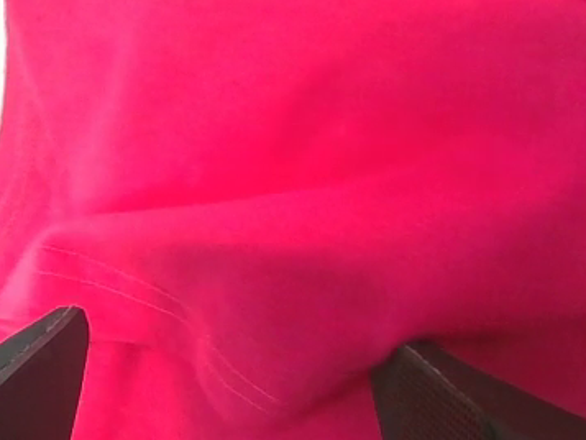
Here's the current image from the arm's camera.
Tell me the distance from the viewpoint to the red cloth at 347,104. -> Around 14.5 cm
Identify whether the red cloth at 347,104 is left or right of the gripper in the image. -> Right
